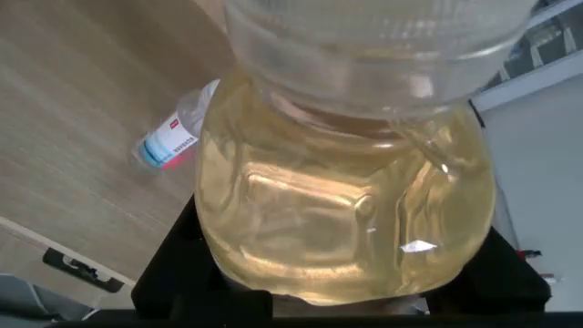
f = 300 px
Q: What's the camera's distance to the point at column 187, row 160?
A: about 43.4 cm
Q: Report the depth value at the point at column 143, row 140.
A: about 38.8 cm
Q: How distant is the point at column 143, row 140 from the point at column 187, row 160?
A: about 6.8 cm
